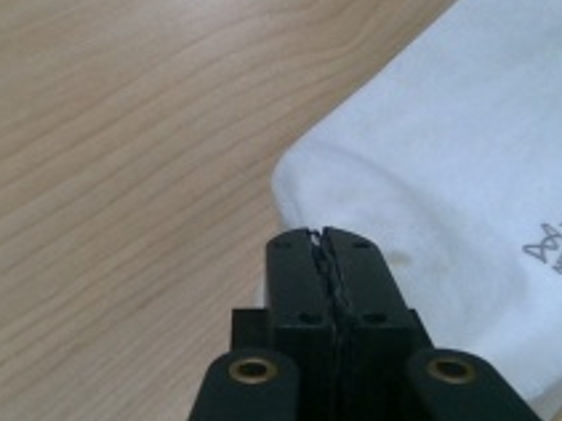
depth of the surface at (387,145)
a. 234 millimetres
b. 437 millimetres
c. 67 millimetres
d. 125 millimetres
d
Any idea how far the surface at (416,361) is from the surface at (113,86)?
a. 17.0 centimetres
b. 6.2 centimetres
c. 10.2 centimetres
a
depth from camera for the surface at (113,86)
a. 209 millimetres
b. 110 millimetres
a
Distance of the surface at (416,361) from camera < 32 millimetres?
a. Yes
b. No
b
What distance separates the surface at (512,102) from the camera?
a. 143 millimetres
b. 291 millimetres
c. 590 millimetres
a
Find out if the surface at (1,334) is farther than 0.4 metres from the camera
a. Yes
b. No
b
